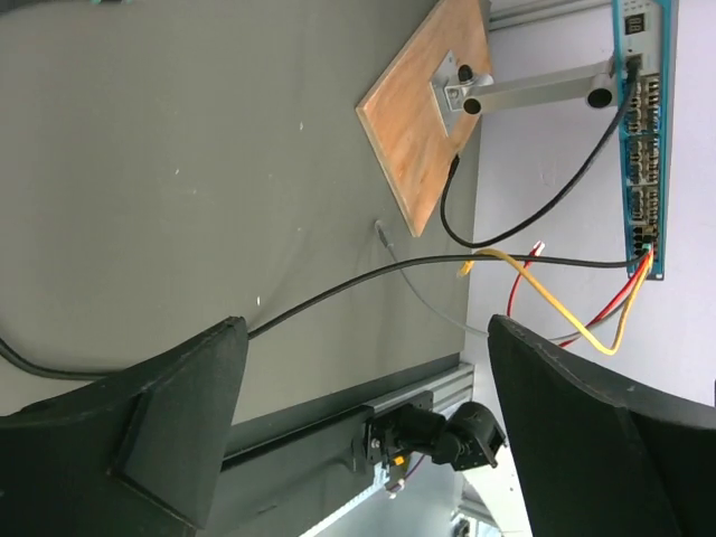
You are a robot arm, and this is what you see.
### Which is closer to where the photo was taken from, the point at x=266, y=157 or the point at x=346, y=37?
point at x=266, y=157

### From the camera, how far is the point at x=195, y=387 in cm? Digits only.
10.5

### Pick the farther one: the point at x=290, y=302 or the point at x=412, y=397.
point at x=412, y=397

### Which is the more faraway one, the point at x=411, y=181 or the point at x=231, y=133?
point at x=411, y=181

